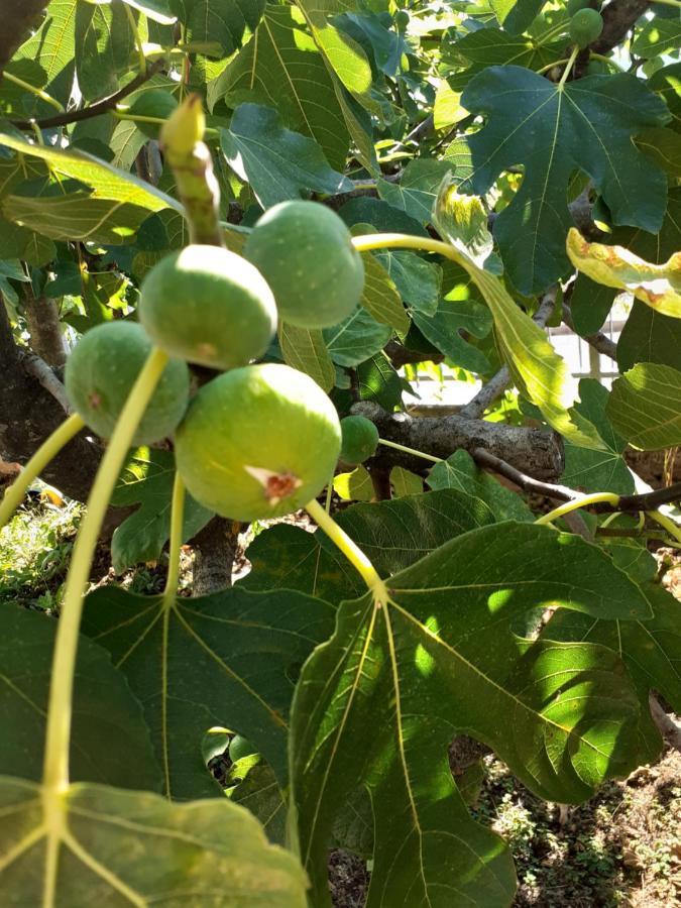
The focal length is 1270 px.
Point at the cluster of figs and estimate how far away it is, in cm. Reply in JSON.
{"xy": [225, 334], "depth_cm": 32.7}
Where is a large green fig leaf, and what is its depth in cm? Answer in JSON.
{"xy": [521, 337], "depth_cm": 44.6}
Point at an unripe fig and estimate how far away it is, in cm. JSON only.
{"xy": [257, 442], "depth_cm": 33.0}
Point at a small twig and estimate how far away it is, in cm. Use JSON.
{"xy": [96, 106], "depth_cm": 59.8}
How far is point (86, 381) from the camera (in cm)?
34.8
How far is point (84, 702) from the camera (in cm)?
37.7
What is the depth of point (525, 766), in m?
0.465
